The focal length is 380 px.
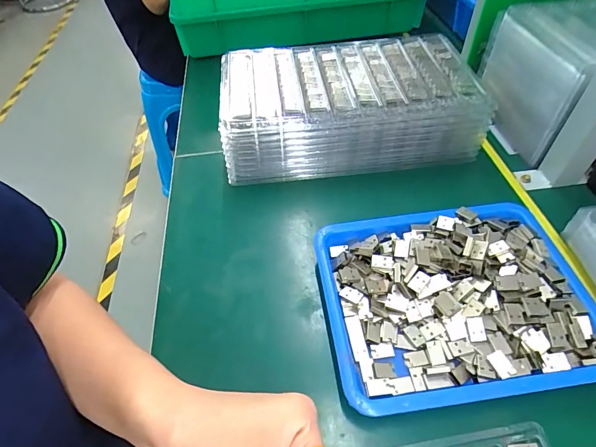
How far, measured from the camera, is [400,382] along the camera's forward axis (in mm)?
292

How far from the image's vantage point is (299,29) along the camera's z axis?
671 millimetres

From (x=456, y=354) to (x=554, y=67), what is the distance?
370mm

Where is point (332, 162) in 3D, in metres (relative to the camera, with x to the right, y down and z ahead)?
(0.041, -0.072, 0.443)

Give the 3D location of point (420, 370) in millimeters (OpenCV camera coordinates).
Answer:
(96, 115, 294)

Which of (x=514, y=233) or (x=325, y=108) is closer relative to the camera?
(x=514, y=233)

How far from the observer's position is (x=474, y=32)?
21.18 inches

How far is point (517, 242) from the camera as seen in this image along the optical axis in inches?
13.24

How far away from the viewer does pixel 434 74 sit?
0.429 meters

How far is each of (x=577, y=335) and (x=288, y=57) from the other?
427mm

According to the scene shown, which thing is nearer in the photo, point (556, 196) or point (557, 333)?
point (557, 333)

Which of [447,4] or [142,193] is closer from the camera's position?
[447,4]

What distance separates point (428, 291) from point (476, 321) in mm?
43

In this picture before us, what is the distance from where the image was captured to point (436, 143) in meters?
0.435

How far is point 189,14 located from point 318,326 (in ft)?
1.789

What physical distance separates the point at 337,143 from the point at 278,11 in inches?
13.42

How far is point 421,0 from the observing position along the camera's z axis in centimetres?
63.5

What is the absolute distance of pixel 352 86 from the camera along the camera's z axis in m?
0.439

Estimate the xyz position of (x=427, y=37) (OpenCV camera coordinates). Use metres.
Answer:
(0.166, -0.238, 0.481)

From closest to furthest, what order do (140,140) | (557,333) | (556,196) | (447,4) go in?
(557,333) → (556,196) → (447,4) → (140,140)

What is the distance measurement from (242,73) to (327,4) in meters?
0.219

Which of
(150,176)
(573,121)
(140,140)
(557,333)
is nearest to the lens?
(557,333)

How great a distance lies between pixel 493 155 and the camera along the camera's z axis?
44.0 cm
